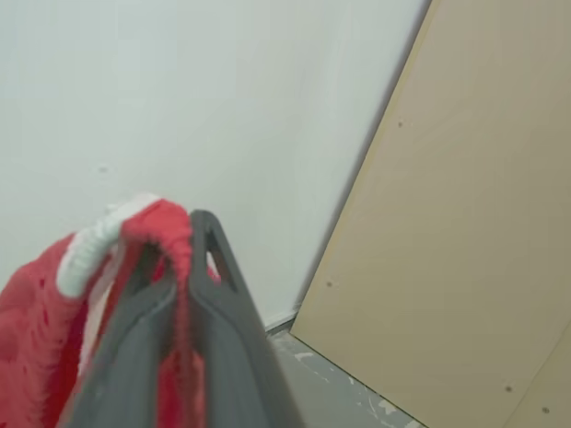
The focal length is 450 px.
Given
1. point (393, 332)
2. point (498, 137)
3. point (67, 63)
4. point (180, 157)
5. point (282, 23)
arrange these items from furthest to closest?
point (393, 332)
point (498, 137)
point (282, 23)
point (180, 157)
point (67, 63)

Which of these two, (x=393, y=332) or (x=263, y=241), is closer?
(x=263, y=241)

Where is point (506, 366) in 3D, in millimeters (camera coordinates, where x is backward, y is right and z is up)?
(-1071, 464, -329)

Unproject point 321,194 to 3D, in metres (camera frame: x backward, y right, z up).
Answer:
(-1.246, 0.092, 0.053)

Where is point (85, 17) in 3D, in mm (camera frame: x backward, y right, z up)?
(-477, -229, 232)

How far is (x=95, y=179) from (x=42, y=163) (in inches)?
3.57

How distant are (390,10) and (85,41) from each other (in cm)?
79.8

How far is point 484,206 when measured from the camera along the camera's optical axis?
3.458 feet

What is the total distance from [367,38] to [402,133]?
0.764 feet

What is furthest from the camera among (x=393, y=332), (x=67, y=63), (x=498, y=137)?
(x=393, y=332)

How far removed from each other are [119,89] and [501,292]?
2.926ft

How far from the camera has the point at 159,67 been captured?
602mm

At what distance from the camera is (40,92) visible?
46.5cm

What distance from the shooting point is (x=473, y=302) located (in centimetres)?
108.7

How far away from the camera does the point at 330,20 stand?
930 millimetres

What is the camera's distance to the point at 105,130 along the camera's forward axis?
0.56 m

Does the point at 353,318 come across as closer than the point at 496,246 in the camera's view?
No

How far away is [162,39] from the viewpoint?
586mm

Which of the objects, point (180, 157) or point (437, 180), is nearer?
point (180, 157)

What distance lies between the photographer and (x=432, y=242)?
1.12 meters

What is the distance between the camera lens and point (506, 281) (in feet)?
3.43

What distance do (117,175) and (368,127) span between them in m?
0.80

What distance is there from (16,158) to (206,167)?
1.187ft
